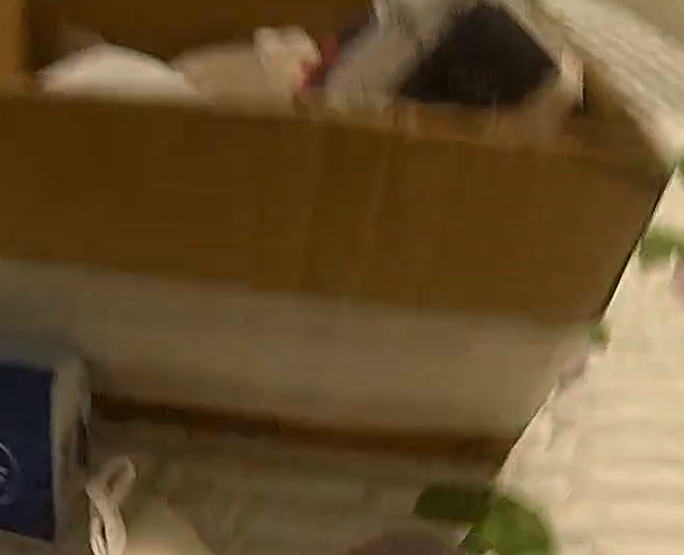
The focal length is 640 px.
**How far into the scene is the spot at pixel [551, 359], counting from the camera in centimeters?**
Close to 16.0 cm.

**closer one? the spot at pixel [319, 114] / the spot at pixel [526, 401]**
The spot at pixel [319, 114], it seems.

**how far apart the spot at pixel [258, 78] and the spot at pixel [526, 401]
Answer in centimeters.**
13.8 cm or so.

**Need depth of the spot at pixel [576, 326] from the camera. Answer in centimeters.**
Roughly 15.3 cm.

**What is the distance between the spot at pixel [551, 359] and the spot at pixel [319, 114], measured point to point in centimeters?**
About 8.9 cm.

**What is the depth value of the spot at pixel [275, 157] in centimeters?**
11.8 cm, roughly.

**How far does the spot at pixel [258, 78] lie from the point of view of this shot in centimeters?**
The camera is 21.8 cm from the spot at pixel [258, 78].

